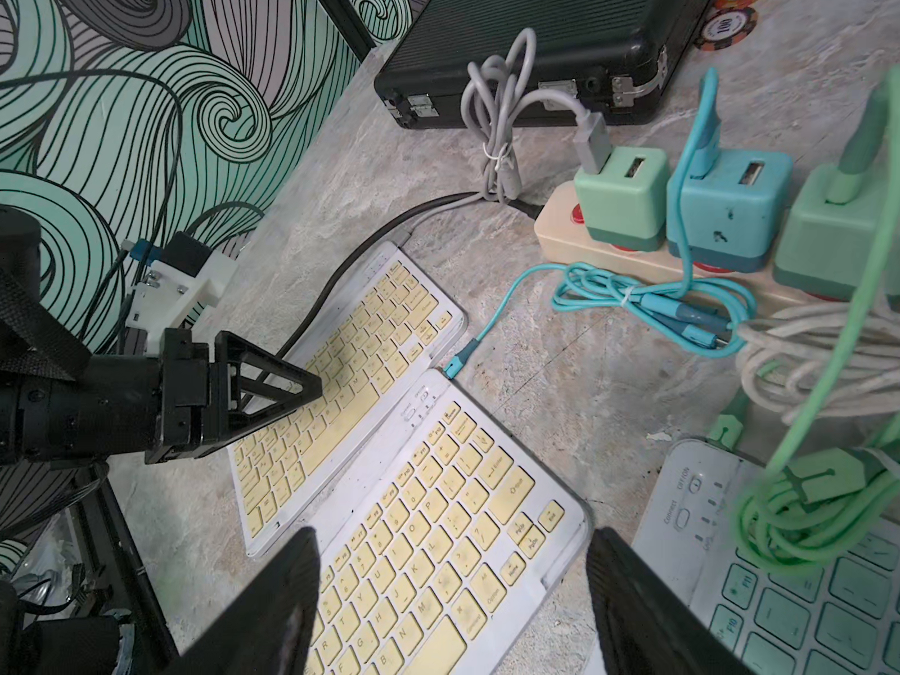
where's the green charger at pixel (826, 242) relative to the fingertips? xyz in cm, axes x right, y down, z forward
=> (14.0, -8.2, 4.5)
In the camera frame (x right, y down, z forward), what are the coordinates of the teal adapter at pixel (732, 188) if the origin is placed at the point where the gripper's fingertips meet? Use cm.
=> (11.5, -10.6, 5.9)
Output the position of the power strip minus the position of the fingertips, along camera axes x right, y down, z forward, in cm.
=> (7.8, -10.6, 15.3)
